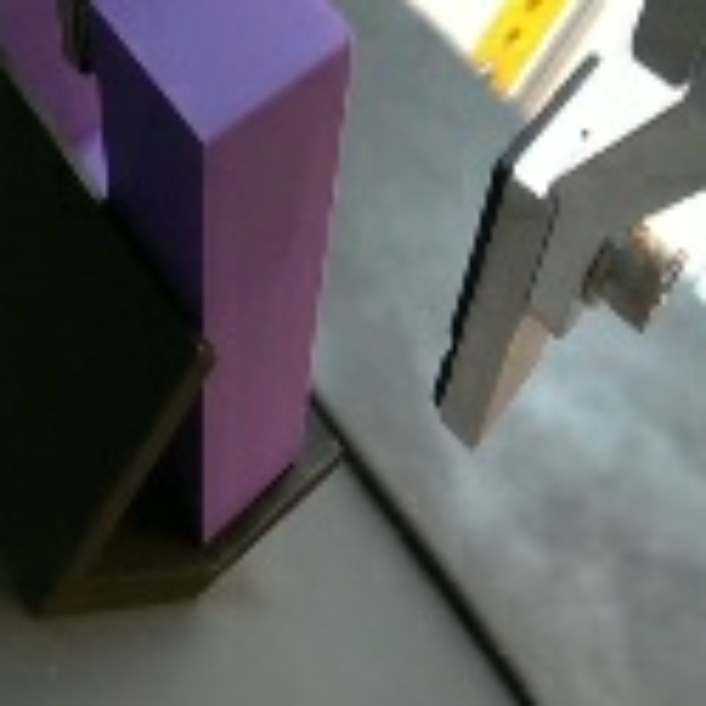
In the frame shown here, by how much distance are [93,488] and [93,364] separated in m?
0.016

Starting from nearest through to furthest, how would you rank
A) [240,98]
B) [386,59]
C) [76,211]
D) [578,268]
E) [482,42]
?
[578,268] → [240,98] → [76,211] → [386,59] → [482,42]

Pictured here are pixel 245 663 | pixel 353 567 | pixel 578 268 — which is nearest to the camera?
pixel 578 268

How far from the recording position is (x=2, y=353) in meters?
0.160

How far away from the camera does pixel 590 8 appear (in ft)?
1.873

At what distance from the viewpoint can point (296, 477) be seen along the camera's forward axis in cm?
21.6

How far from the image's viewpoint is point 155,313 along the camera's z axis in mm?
149

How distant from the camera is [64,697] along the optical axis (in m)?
0.145

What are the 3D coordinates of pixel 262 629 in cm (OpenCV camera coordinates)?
(-2.3, 5.2, 21.9)

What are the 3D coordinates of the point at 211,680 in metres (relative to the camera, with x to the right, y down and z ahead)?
(-0.030, 0.052, 0.186)

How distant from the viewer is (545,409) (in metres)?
0.410

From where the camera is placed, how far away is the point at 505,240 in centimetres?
11.1

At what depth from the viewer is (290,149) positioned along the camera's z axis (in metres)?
0.142

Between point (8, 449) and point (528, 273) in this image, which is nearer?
point (528, 273)

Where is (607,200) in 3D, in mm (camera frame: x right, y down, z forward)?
(28, -13, 103)

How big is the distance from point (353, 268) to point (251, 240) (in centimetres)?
28.4

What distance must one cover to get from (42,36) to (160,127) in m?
0.068

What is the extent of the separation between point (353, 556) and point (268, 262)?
170 millimetres

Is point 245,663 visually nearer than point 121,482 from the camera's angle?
No

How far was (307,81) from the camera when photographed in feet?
0.443

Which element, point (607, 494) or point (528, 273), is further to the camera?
point (607, 494)

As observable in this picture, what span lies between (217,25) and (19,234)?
0.176 feet

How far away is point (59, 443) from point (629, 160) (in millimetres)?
102
